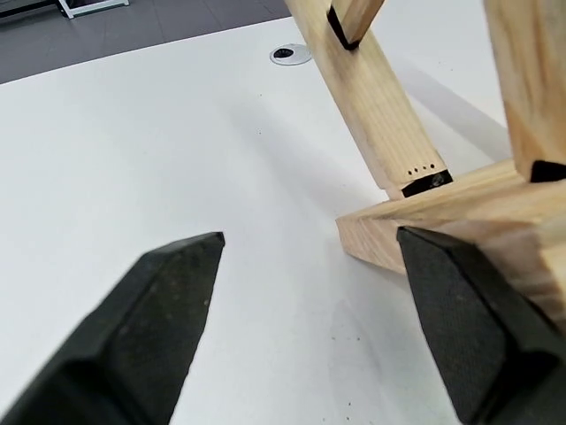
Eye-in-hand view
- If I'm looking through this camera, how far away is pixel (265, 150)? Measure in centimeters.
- ~27.7 cm
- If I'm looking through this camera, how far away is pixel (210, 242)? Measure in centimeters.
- ~8.7 cm
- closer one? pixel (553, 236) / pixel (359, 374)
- Pixel (553, 236)
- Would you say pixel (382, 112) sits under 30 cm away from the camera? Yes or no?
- Yes
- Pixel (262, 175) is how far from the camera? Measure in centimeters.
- ~25.7 cm
